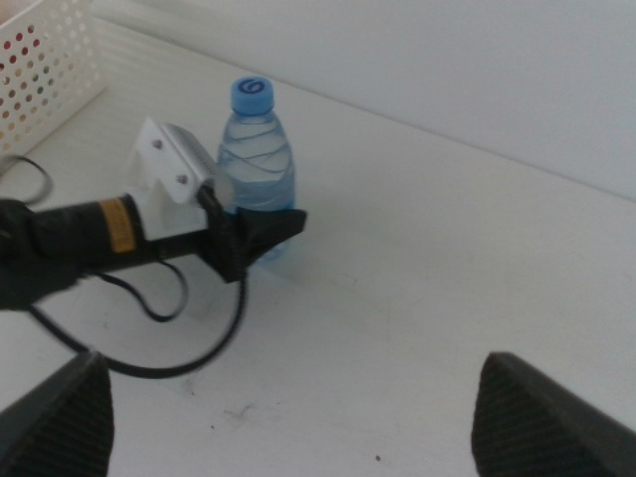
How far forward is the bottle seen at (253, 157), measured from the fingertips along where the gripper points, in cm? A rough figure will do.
Still 34 centimeters.
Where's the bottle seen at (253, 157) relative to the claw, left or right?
The bottle seen at (253, 157)? left.
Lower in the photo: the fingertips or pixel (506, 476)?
Pixel (506, 476) is lower in the photo.
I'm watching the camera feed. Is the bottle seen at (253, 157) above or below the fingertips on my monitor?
In the image, the bottle seen at (253, 157) is above the fingertips.
